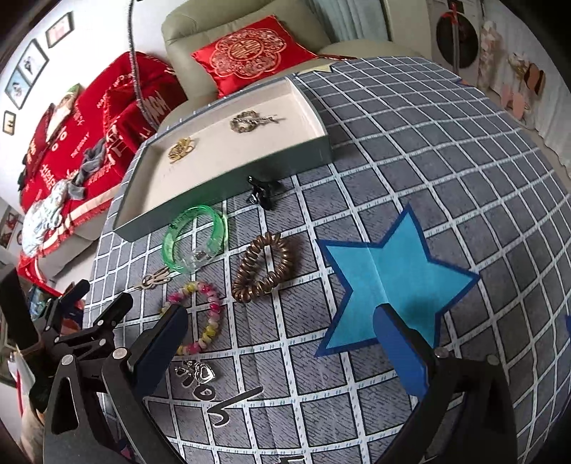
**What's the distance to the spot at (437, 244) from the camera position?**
14 centimeters

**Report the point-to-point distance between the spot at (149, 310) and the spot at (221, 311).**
10 centimeters

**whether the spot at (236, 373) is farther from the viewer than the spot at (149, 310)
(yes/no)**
no

